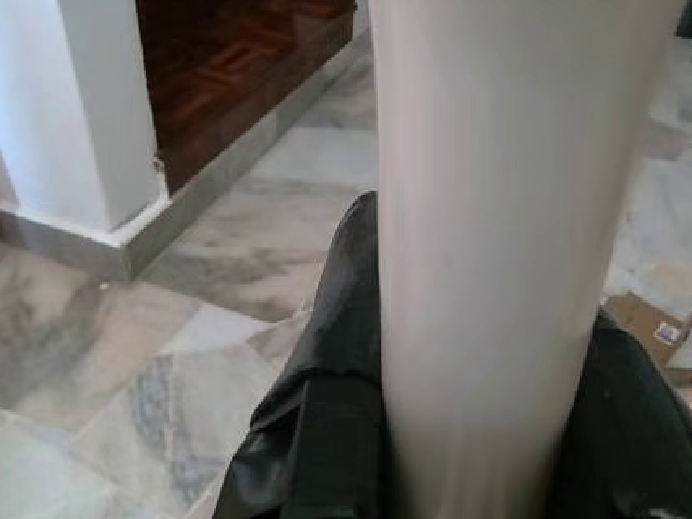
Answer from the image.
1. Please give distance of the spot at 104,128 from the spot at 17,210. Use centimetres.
About 27.7 cm
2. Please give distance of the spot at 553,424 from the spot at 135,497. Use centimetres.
About 94.8 cm
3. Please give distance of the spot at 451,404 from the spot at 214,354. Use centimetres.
About 106.5 cm
